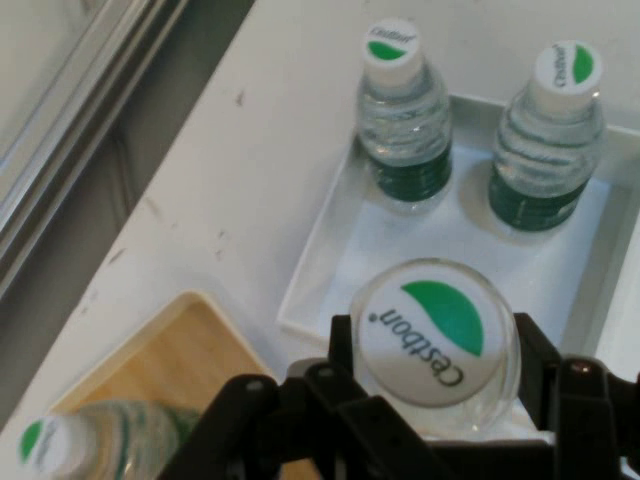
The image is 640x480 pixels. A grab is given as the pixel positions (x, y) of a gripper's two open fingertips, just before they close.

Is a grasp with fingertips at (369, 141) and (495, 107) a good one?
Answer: No

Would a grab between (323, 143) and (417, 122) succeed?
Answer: No

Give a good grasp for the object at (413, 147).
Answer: [[339, 98], [458, 67]]

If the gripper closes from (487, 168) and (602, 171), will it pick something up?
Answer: No

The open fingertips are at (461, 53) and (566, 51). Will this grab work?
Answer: No

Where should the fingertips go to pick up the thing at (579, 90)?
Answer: [[489, 123], [633, 104]]

